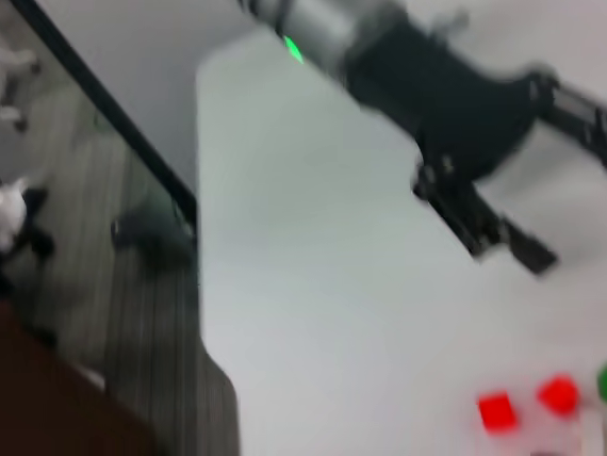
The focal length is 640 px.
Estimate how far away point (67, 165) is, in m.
2.154
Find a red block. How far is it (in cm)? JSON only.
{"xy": [498, 413], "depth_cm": 31.7}
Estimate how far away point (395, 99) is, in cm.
29.6
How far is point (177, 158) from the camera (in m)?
0.888
